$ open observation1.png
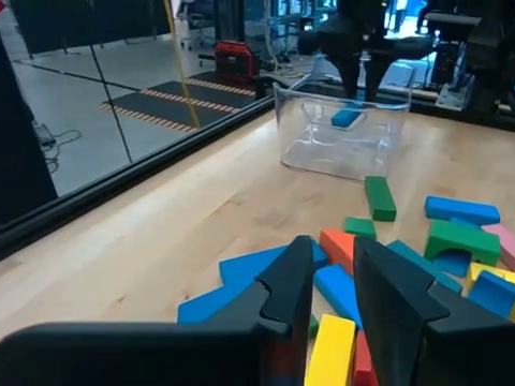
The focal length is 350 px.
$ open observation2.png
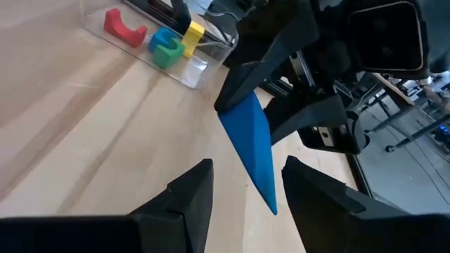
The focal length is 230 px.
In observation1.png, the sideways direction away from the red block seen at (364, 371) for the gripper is left.
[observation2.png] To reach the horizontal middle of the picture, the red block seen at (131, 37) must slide right.
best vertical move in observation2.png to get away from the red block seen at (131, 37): down
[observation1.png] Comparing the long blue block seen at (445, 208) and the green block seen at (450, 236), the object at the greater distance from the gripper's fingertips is the long blue block.
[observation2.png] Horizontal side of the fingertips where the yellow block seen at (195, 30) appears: left
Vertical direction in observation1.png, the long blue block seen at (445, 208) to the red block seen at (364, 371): down.
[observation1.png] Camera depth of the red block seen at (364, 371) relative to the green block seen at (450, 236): closer.
